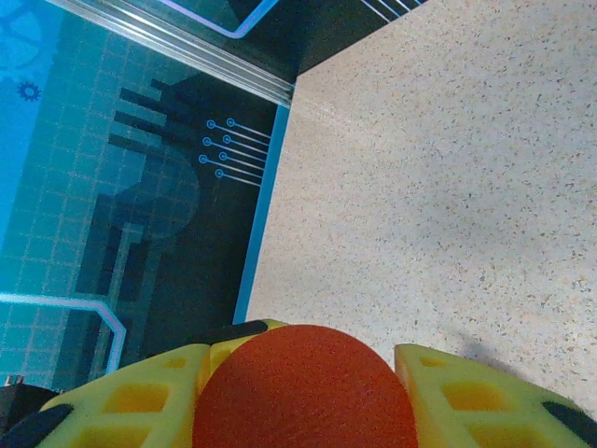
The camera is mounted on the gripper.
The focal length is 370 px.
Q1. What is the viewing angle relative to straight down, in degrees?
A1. 59°

